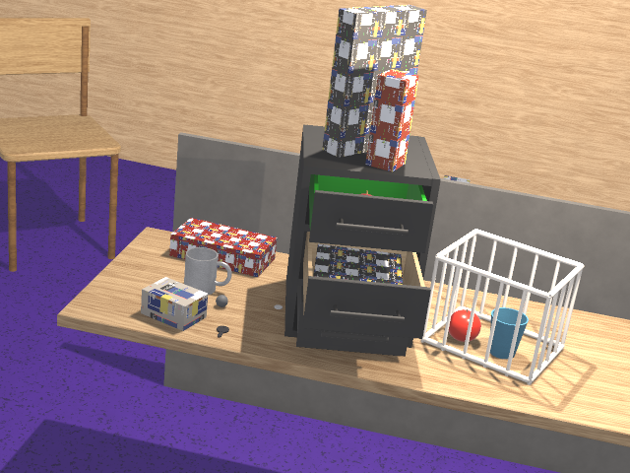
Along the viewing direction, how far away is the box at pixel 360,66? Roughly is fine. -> From where the picture was taken, the box at pixel 360,66 is about 2.0 m away.
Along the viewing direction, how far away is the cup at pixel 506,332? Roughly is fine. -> From where the picture was taken, the cup at pixel 506,332 is about 2.1 m away.
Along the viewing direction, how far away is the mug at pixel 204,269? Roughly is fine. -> From where the picture was taken, the mug at pixel 204,269 is about 2.2 m away.
